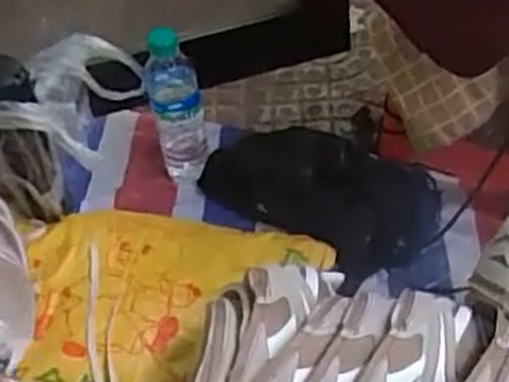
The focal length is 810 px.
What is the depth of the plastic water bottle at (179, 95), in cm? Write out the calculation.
Opposite edges: (156, 27), (193, 181)
True span ~ 19.5 cm
Span in pixels = sqrt((193 - 156)**2 + (181 - 27)**2) = 158 px
Depth = focal length * true span / span in pixels = 810 * 19.5 / 158 = 100.0 cm
